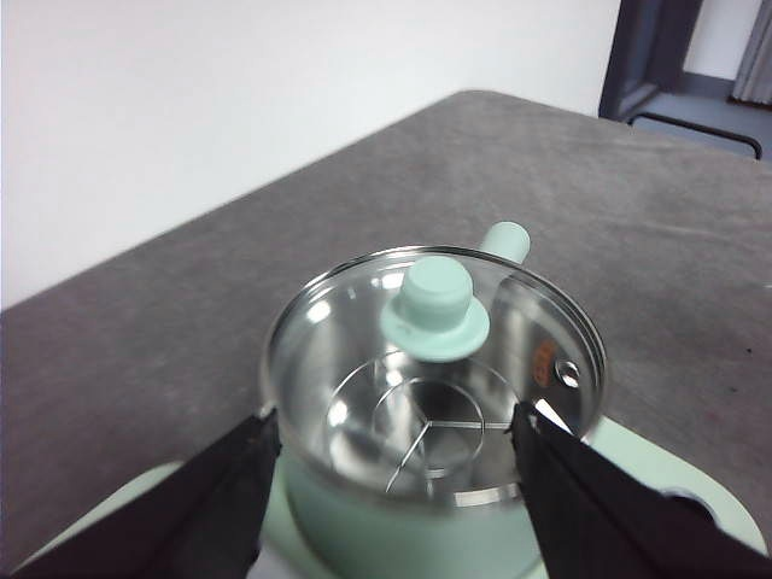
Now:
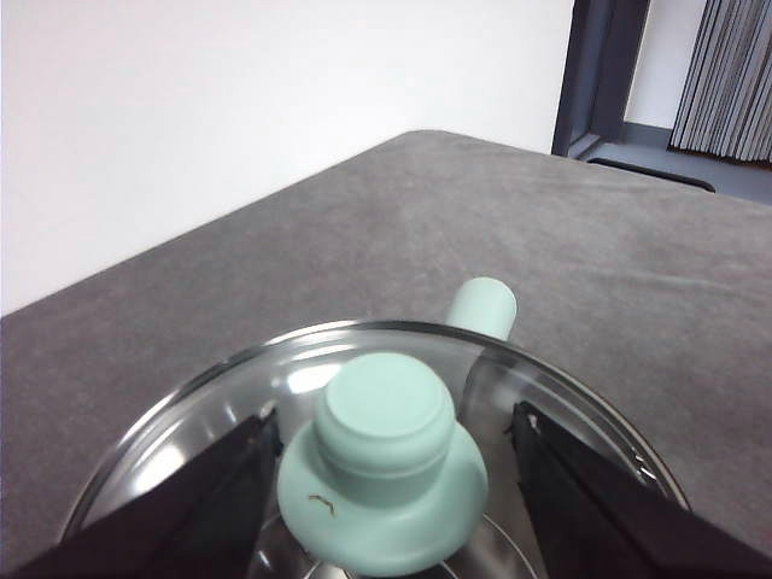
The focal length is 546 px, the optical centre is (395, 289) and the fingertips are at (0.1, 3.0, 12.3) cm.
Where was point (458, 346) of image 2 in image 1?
[487, 266]
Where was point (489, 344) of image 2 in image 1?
[504, 263]
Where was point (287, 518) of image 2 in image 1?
[385, 336]
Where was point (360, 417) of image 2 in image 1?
[425, 286]
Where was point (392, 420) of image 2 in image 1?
[441, 287]
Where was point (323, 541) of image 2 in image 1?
[406, 348]
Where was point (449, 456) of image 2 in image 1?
[469, 308]
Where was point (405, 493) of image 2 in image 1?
[445, 321]
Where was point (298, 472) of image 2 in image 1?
[390, 316]
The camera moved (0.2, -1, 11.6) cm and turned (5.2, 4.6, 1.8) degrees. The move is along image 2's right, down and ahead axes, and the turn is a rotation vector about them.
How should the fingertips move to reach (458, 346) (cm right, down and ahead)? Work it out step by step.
Match in image 1: (487, 266)
Lens distortion: small, but there's too little parallax to triangulate reliably
Estimated depth ≈ 19.1 cm
Right of the camera = (x - centre x) * depth / focal length = (458 - 395) * 19.1 / 546 = 2.2 cm
Down from the camera = (y - centre y) * depth / focal length = (346 - 289) * 19.1 / 546 = 2.0 cm
From the fingertips = (right, down, depth) - fingertips = (2.2, 2.0, 19.1) - (0.1, 3.0, 12.3) = (2.1, -1.0, 6.8) cm
Would the fingertips close on that exact spot? no
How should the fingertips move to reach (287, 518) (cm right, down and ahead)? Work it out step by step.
Match in image 1: (385, 336)
Lens distortion: small
Without the rotation = (385, 336) rotated by (-5.2, -4.6, -1.8) degrees = (343, 388)
Parallax in y = 388 - 518 = -130 px
Pixels from centre = 388 - 289 = 99 px
Depth = (focal length * move down - pixels from centre * move ahead) / parallax = (546 * (-1) - 99 * 11.6) / (-130) = (-546 - 1148.4) / (-130) = -1694.4 / (-130) = 13.0 cm
Right of the camera = (x - centre x) * depth / focal length = (287 - 395) * 13.0 / 546 = -2.6 cm
Down from the camera = (y - centre y) * depth / focal length = (518 - 289) * 13.0 / 546 = 5.5 cm
From the fingertips = (right, down, depth) - fingertips = (-2.6, 5.5, 13.0) - (0.1, 3.0, 12.3) = (-2.7, 2.5, 0.7) cm
Would the fingertips close on that exact spot? no
